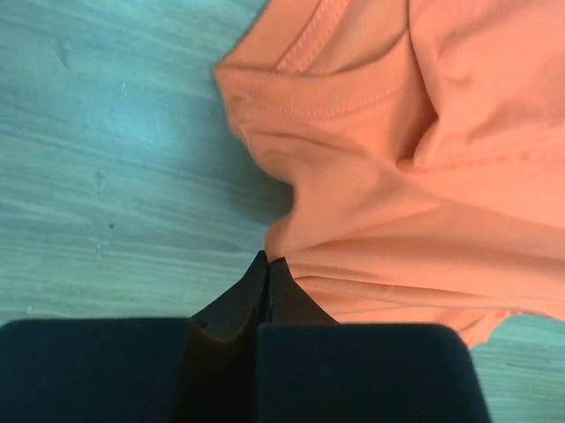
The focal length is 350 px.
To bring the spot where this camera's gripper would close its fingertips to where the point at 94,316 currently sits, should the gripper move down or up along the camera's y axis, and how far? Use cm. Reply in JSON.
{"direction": "down", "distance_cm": 4.7}

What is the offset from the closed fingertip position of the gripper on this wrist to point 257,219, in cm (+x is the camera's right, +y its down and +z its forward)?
(-1.0, -1.4, 5.3)

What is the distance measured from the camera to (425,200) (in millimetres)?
202

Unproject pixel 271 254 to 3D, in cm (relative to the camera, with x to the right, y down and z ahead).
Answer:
(-0.5, 1.5, 14.0)

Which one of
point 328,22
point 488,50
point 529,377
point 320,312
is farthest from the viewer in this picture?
point 529,377

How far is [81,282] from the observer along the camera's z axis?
0.666ft

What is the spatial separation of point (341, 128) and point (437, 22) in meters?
0.068

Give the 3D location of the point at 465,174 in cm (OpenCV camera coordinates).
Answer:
(10.8, -2.5, 20.5)

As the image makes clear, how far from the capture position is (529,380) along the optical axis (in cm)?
34.6

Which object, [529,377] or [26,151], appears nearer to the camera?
[26,151]

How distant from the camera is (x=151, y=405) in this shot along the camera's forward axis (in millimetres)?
29

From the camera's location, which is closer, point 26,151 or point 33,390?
point 33,390

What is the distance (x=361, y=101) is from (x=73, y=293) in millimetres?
199

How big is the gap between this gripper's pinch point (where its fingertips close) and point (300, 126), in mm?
67

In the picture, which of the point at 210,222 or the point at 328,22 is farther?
the point at 210,222

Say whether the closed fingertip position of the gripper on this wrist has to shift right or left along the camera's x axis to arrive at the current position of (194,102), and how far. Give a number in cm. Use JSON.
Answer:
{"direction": "left", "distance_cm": 3.7}

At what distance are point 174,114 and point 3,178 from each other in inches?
3.55

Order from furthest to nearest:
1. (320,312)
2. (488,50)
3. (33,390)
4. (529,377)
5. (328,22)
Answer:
1. (529,377)
2. (488,50)
3. (328,22)
4. (320,312)
5. (33,390)

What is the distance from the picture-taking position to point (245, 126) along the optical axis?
16.7 cm

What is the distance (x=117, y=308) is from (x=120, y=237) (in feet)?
0.178

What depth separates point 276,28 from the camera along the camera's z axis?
15.4 centimetres

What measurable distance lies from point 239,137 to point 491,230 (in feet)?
0.564

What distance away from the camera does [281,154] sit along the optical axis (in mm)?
175

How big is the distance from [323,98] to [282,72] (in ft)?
0.078

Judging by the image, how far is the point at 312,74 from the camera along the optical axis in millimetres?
166

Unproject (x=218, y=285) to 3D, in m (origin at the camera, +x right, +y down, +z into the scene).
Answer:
(-0.043, 0.045, 0.221)

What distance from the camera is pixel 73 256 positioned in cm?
19.4
